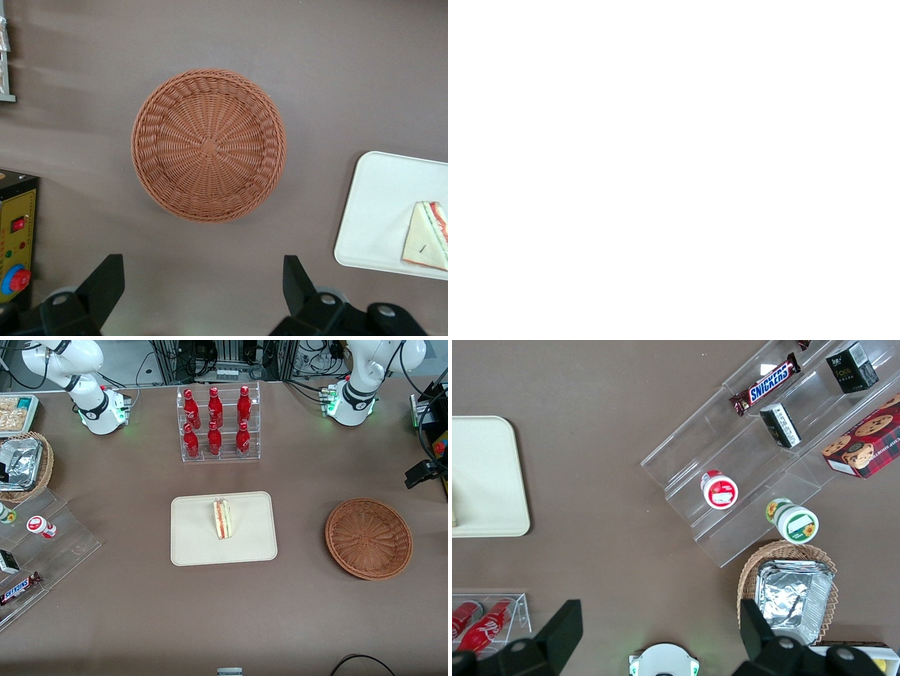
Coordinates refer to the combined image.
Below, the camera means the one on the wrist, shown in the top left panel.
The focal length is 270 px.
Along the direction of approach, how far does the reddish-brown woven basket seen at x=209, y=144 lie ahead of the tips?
About 40.2 centimeters.
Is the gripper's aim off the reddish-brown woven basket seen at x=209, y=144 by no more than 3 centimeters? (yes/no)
No.
